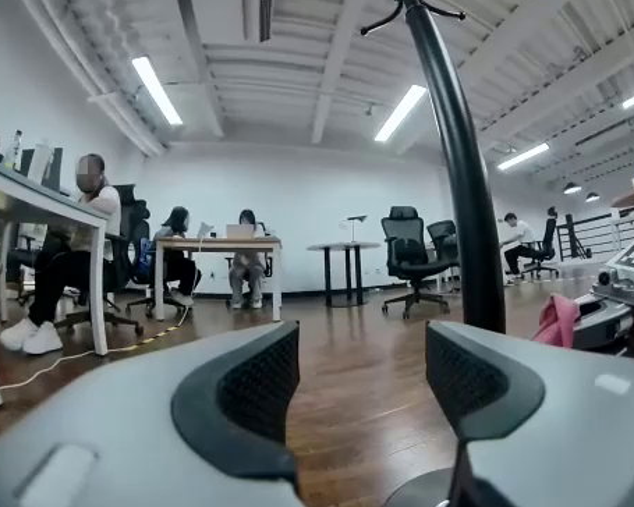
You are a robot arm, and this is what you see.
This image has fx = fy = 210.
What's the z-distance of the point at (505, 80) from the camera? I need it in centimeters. 157.9 cm
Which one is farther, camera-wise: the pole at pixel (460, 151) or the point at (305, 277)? the point at (305, 277)
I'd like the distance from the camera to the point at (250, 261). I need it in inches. 105.8 in
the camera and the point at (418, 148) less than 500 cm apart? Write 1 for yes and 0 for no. 1
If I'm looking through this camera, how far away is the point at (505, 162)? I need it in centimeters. 292.5 cm
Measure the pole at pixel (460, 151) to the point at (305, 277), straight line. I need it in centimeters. 329.0 cm
